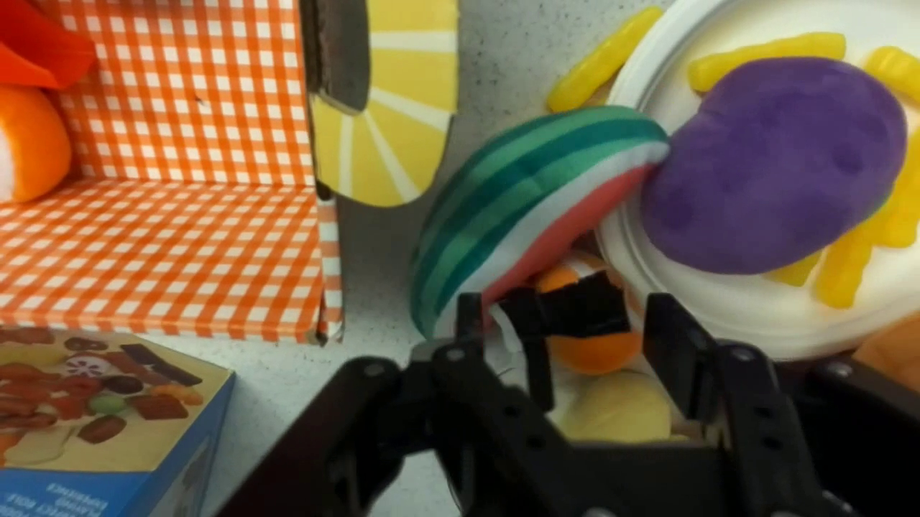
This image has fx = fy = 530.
[INFO] width across the watermelon plushie @ 554,173: 50 mm
[INFO] length of the watermelon plushie @ 554,173: 110 mm
[INFO] the plate @ 755,311 depth (from camera): 246 mm
[INFO] camera depth of the box @ 113,404: 245 mm
[INFO] estimated 3D distance, the purple toy @ 780,169 to the plate @ 755,311: 100 mm
[INFO] depth order the orange toy @ 595,356 vs the purple toy @ 780,169 - farther: The orange toy
[INFO] dist the orange toy @ 595,356 to the watermelon plushie @ 554,173: 83 mm
